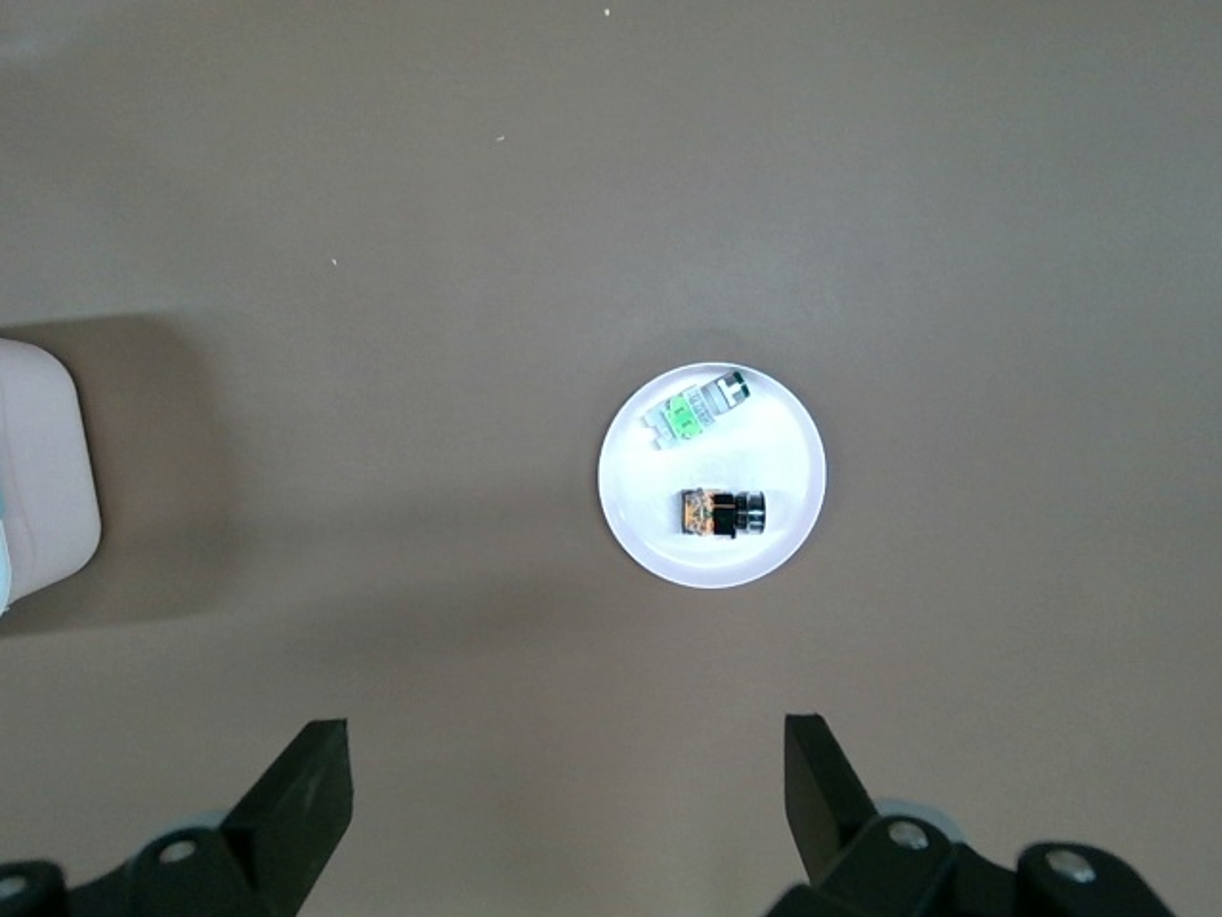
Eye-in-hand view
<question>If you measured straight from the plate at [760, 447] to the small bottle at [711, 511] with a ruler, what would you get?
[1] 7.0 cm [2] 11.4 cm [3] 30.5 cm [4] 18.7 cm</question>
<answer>1</answer>
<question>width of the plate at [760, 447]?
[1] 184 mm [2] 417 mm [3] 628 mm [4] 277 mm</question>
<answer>1</answer>
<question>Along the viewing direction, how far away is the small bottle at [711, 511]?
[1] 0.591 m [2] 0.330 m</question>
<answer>1</answer>
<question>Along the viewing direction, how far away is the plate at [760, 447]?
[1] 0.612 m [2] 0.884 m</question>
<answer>1</answer>
